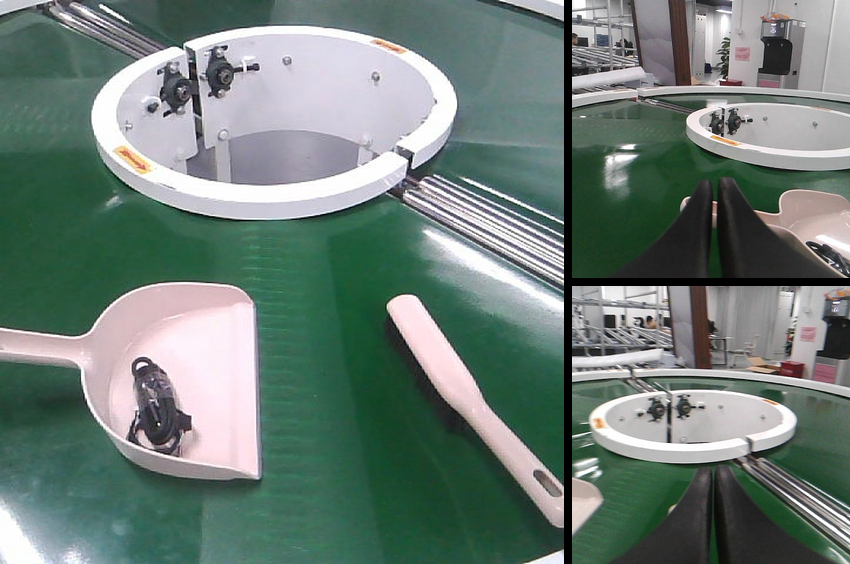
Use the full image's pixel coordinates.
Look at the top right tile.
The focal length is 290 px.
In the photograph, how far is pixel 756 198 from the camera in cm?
51.3

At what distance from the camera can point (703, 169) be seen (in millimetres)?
620

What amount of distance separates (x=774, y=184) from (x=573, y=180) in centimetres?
38.6

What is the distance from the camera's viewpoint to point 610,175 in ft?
1.895

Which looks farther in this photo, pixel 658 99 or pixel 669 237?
pixel 658 99

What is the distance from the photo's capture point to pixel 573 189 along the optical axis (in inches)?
20.48

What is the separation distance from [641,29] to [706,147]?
5.716ft

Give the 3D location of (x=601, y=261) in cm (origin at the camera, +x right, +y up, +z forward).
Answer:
(-13.3, -14.8, 35.9)

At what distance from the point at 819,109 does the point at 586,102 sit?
0.934 m

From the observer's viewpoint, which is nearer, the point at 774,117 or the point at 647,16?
the point at 774,117

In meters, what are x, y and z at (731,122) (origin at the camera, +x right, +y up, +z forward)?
(0.077, 0.062, 1.104)

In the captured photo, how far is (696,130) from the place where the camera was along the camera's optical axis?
760 mm

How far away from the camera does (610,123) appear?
36.72 inches

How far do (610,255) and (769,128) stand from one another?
91.6 centimetres

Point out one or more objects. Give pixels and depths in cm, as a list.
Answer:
- dustpan [814,217]: 45.4 cm

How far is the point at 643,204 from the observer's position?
19.10 inches

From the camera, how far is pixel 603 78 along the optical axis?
5.559 ft
